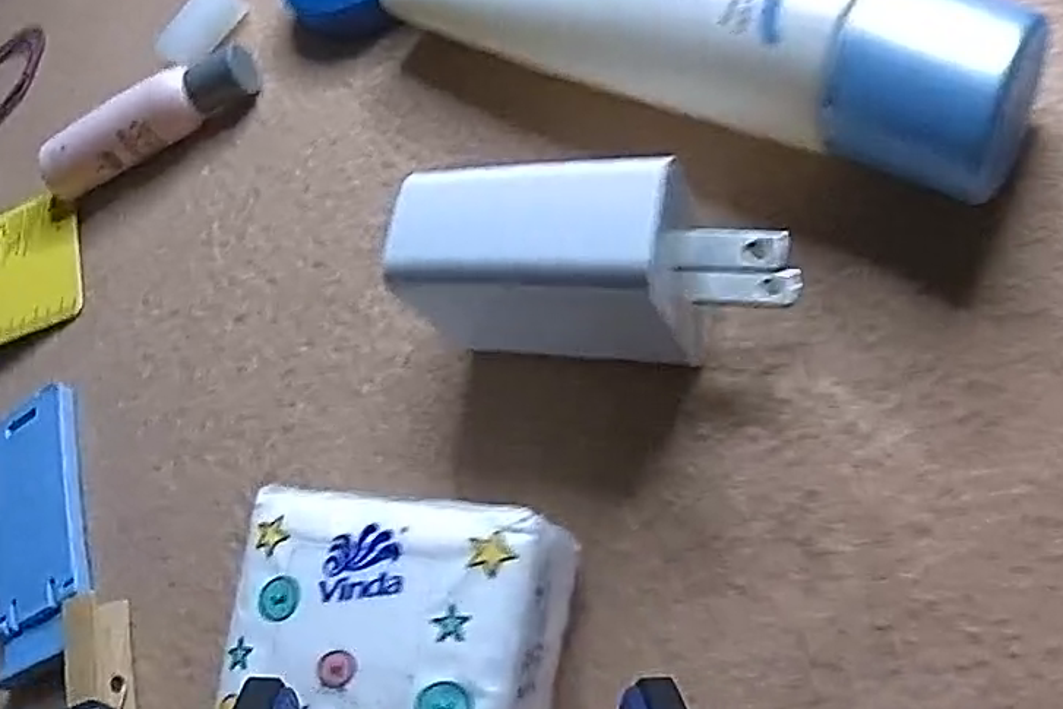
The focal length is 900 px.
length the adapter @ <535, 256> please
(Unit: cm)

roughly 6.4 centimeters

